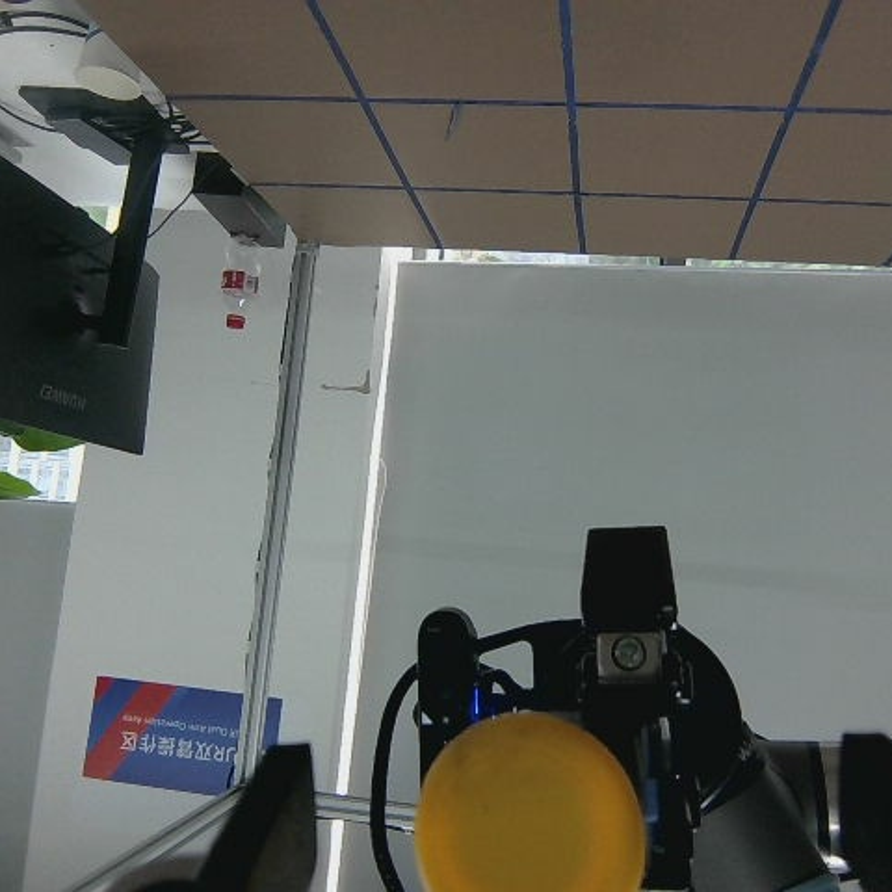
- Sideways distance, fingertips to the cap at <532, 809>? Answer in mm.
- 7 mm left.
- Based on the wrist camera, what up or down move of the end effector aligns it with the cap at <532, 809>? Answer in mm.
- 7 mm down.
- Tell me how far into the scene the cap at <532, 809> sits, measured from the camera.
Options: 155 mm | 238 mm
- 155 mm
